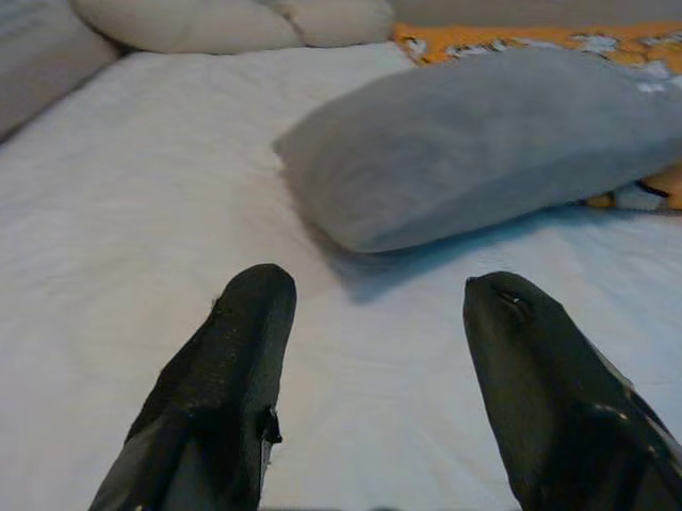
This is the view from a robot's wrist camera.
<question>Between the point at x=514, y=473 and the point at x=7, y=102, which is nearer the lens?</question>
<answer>point at x=514, y=473</answer>
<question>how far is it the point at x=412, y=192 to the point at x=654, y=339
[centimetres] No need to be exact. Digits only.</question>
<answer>22</answer>
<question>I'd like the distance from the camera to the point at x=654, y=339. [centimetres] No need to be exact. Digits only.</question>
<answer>34</answer>
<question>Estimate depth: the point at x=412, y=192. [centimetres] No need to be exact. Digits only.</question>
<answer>34</answer>
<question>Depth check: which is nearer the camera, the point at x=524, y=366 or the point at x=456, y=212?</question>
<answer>point at x=524, y=366</answer>
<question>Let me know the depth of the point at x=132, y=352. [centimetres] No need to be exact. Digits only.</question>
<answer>33</answer>
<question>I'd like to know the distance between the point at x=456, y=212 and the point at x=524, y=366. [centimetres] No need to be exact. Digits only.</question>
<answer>31</answer>
